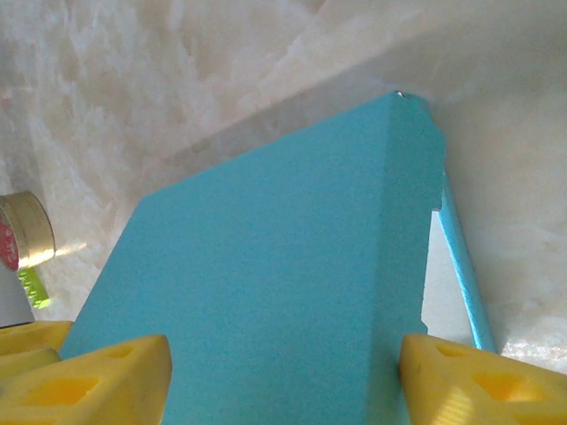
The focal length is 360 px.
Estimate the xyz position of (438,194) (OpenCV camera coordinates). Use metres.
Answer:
(0.057, -0.007, 0.132)

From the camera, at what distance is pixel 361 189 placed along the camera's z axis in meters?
0.118

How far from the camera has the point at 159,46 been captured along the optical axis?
0.249 metres

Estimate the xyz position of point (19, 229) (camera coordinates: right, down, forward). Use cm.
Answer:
(-31.1, 2.0, 41.5)

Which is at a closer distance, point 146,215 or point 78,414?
point 78,414

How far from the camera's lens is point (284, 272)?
0.121 metres

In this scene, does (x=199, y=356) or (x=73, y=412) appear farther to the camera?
(x=199, y=356)

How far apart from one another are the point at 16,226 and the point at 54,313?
0.167m

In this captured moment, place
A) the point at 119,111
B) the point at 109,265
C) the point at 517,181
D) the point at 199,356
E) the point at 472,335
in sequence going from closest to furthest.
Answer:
the point at 199,356 → the point at 517,181 → the point at 472,335 → the point at 109,265 → the point at 119,111

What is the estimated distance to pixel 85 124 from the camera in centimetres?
33.2

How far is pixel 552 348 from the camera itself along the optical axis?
0.506 feet

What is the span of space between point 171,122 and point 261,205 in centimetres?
14.7

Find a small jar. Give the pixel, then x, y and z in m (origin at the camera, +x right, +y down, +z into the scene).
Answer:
[19, 232], at (-0.311, 0.024, 0.415)

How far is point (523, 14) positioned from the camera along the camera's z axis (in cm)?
13.3

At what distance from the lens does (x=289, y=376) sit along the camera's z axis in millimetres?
98

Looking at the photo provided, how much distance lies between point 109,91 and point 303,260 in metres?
0.262

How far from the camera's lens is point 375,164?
4.74 inches

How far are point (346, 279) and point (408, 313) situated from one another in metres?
0.021
